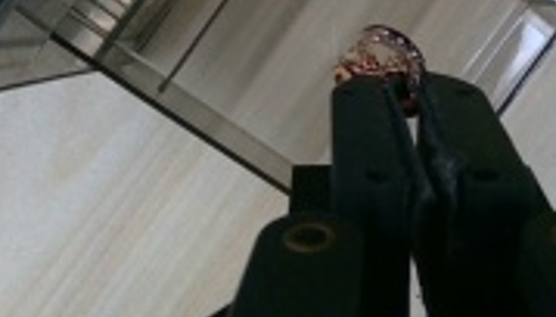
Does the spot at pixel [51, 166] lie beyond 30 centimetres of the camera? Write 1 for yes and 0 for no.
0
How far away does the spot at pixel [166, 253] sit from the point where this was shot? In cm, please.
22.2
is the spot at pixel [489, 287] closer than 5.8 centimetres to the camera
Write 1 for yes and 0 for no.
0
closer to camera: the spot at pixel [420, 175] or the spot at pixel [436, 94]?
spot at pixel [420, 175]
